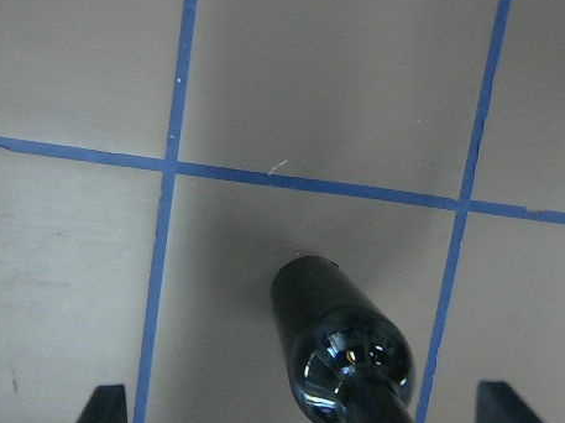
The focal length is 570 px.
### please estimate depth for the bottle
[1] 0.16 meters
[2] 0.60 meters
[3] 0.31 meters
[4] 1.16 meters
[3] 0.31 meters

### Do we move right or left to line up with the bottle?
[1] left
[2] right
[2] right

